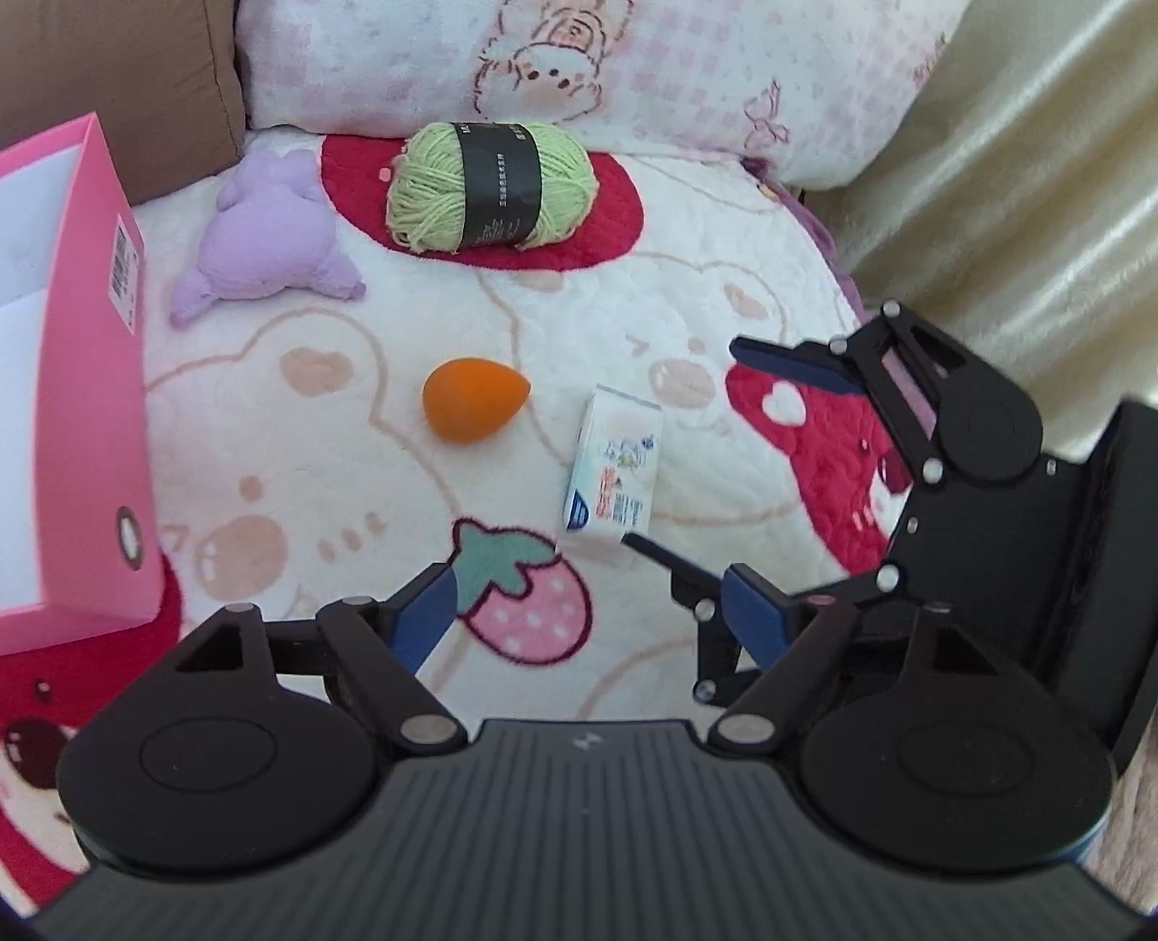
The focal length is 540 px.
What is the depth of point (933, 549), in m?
0.143
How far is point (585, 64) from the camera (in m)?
0.301
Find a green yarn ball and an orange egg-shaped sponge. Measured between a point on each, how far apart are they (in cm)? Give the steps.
Green yarn ball: pixel (424, 200), depth ≈ 25.3 cm
Orange egg-shaped sponge: pixel (468, 397), depth ≈ 23.8 cm
Offset in the image plane ≈ 11.1 cm
Depth offset = 25.3 - 23.8 = 1.5 cm
Distance = √(offset in the image plane² + depth offset²) = √(11.1² + 1.5²) = 11.2 cm
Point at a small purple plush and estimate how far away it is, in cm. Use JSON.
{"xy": [271, 237], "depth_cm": 22.3}
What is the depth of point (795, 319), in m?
0.385
